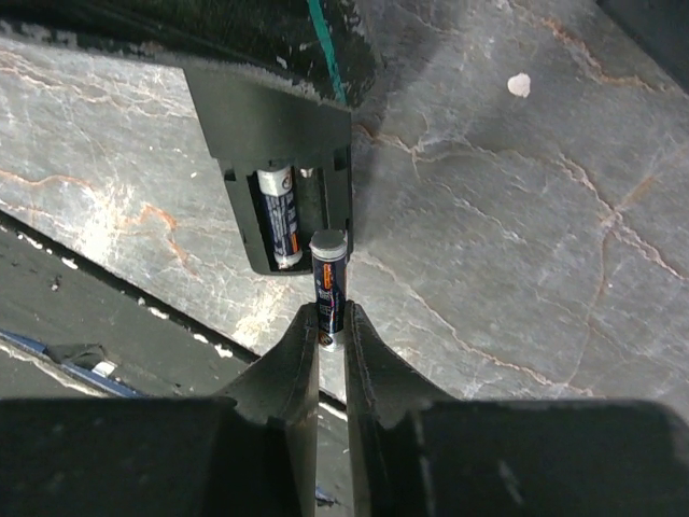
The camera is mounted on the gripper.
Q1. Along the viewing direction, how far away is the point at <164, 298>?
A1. 198 mm

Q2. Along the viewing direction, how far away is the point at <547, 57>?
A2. 131 mm

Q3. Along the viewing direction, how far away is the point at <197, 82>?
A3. 104 mm

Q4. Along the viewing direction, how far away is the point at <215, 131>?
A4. 115 mm

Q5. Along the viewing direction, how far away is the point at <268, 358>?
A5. 99 mm

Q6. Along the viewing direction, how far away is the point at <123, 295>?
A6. 199 mm

